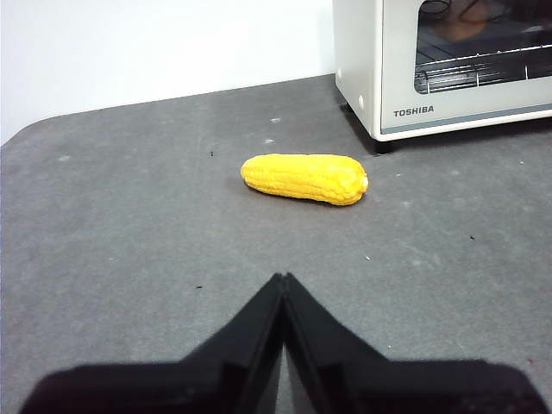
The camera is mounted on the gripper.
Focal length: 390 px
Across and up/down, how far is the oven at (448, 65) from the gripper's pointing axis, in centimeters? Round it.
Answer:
right: 16cm, up: 7cm
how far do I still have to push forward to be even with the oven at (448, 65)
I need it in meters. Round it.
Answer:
0.30m
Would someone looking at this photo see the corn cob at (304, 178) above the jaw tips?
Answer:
yep
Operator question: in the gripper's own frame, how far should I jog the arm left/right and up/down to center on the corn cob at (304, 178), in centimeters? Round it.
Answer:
right: 2cm, down: 3cm
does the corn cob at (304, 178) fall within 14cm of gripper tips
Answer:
nope
